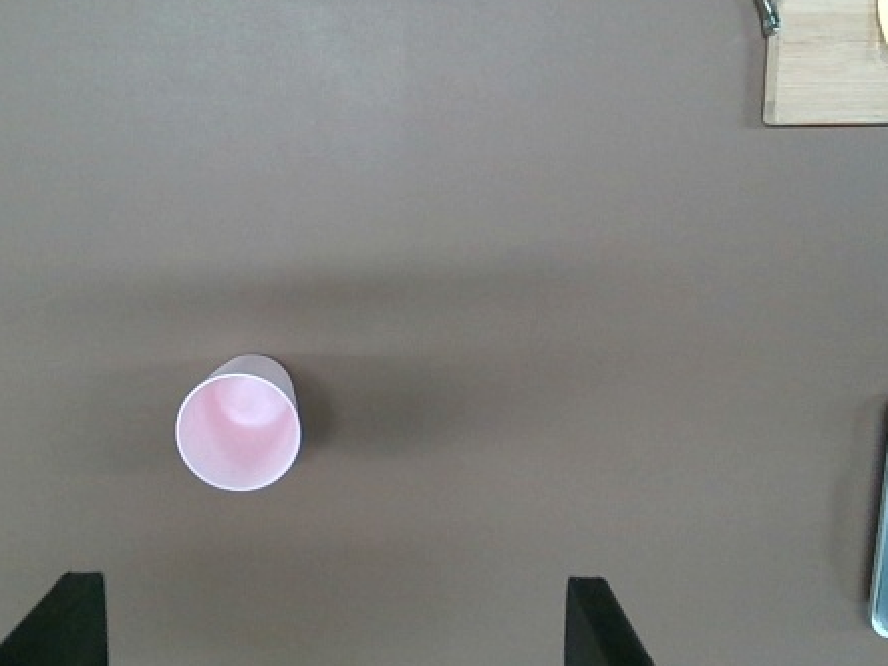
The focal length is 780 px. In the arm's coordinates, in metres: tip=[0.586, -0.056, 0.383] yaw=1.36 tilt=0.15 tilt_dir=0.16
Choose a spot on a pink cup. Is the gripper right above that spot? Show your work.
Pink cup: pixel (236, 423)
Where the gripper would land: (342, 262)
Gap right in the image: about -0.079 m
Gap up in the image: about -0.111 m
Image right, in the arm's axes = (cos(yaw), sin(yaw)) = (cos(1.36), sin(1.36)) = (0.209, 0.978)
Image up, in the arm's axes = (-sin(yaw), cos(yaw)) = (-0.978, 0.209)
Move = gap right * image right + gap up * image up = -0.079 * (0.209, 0.978) + (-0.111) * (-0.978, 0.209) = (0.092, -0.100) m
New position = tip + move = (0.586, -0.056) + (0.092, -0.100) = (0.678, -0.156) m
Distance to move = sqrt(0.092^2 + (-0.100)^2) = 0.136 m
Lined up (within 0.02 m)? 0.136 >= 0.02, so no
